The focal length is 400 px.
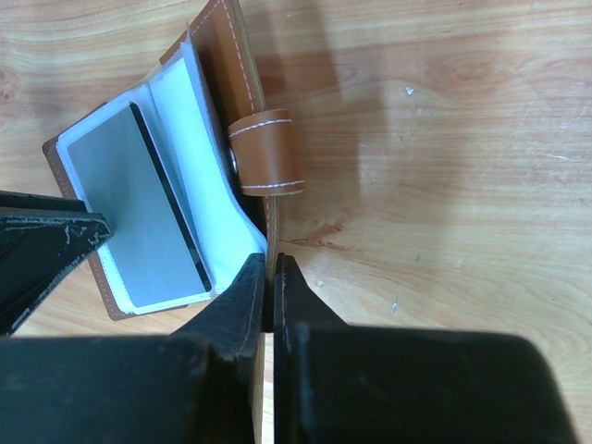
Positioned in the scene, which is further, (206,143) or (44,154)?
(44,154)

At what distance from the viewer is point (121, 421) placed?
29 mm

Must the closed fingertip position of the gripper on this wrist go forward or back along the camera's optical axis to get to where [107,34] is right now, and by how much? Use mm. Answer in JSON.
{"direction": "forward", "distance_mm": 22}

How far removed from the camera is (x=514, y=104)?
124mm

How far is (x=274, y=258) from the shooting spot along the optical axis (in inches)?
5.03

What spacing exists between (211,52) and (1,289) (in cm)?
12.3

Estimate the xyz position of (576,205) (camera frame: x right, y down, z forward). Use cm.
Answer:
(8.5, -0.5, 12.6)

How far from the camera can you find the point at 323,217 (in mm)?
158

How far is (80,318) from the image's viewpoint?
0.238m

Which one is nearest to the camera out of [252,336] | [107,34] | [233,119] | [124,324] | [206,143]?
[252,336]

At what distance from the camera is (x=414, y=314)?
15.6 centimetres

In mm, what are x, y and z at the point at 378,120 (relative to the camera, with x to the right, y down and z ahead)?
(28, -35, 140)

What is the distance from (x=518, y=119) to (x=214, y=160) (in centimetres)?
9.9

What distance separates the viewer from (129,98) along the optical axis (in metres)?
0.162

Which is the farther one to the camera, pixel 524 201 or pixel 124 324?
pixel 124 324

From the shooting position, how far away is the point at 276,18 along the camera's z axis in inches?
5.58

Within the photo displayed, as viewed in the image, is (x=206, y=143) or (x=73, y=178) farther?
(x=73, y=178)

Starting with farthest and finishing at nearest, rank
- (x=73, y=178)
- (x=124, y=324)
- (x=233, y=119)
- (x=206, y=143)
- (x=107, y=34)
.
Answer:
(x=124, y=324)
(x=73, y=178)
(x=107, y=34)
(x=206, y=143)
(x=233, y=119)

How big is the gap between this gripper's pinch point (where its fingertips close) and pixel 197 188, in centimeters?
3.9

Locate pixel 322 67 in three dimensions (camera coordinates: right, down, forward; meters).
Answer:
(0.009, -0.055, 0.141)

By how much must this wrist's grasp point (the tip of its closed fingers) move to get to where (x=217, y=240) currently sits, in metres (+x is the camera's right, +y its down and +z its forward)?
(-0.015, -0.010, 0.009)

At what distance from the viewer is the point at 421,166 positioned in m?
0.139

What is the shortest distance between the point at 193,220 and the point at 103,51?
0.294 feet

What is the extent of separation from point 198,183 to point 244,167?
5.2 centimetres

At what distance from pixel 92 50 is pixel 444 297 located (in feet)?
0.606

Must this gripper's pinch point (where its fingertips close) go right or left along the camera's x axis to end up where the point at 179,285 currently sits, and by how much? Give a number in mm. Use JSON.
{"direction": "left", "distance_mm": 37}

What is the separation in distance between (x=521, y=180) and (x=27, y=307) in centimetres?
18.7
